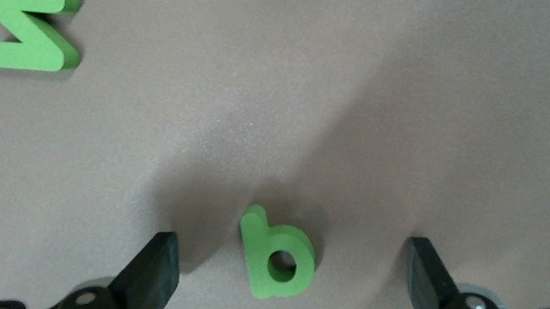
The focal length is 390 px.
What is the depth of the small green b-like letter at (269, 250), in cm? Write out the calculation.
Physical size ≈ 2.3 cm
Endpoints: (245, 254), (310, 244)
Size in pixels = √((310 - 245)² + (254 - 244)²) = 66 px
Depth = focal length × physical size / size in pixels = 390 × 2.3 / 66 = 13.6 cm
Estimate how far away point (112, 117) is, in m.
0.146
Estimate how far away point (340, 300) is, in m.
0.148
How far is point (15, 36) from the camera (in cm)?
14.5
